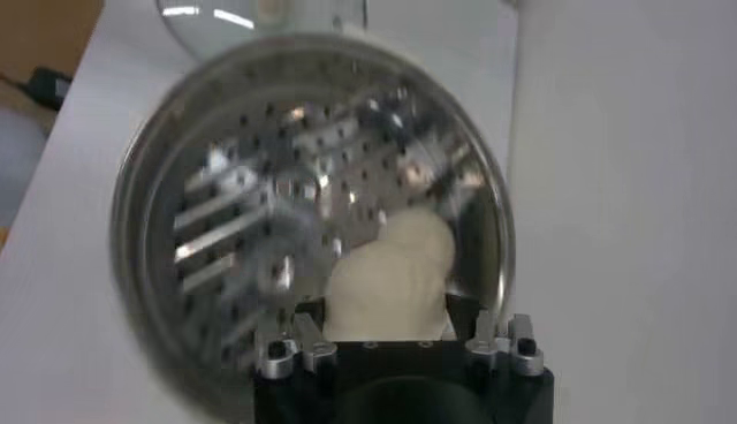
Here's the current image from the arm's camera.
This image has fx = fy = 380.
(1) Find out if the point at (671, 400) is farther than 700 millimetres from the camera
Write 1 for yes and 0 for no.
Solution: 0
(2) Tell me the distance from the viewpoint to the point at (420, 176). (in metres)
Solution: 0.373 metres
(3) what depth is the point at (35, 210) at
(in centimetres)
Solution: 38.8 centimetres
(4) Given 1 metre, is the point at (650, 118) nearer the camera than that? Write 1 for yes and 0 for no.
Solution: 1
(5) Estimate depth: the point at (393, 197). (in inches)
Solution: 14.3 inches
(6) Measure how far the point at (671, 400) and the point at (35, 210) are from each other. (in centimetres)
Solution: 63.5 centimetres
